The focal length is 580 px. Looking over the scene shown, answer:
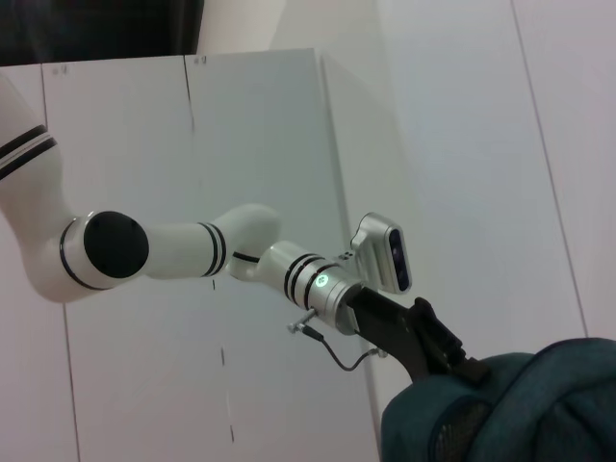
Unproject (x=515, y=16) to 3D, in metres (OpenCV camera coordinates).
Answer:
(0.282, -0.304, 0.827)

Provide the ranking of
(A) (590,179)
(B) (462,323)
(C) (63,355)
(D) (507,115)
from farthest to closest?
(C) (63,355) > (B) (462,323) > (D) (507,115) > (A) (590,179)

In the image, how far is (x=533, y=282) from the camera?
0.85m

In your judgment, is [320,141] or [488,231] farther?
[320,141]

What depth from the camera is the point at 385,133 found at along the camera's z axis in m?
1.33

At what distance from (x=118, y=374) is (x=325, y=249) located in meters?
0.63

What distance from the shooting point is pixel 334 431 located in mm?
1540

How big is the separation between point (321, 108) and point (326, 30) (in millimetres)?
211

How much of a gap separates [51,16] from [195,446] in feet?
12.78

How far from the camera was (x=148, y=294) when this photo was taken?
1.54 m

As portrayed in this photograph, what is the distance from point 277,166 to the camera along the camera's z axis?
5.387 ft

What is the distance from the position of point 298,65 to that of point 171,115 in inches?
15.44

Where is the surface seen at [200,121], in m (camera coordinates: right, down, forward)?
(-0.319, -0.312, 1.637)

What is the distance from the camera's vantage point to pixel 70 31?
14.706 feet

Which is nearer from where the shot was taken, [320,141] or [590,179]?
[590,179]

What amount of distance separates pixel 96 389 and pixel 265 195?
66.2 centimetres

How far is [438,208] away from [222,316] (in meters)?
0.73

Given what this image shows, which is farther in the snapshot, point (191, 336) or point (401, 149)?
point (191, 336)

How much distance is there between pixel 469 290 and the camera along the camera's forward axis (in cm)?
101.1

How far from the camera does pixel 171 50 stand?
4.24 m

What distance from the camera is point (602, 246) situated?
72.5 centimetres

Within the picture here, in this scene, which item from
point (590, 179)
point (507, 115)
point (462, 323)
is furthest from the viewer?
point (462, 323)

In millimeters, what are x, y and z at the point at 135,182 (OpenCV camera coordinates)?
(-486, -137, 1586)
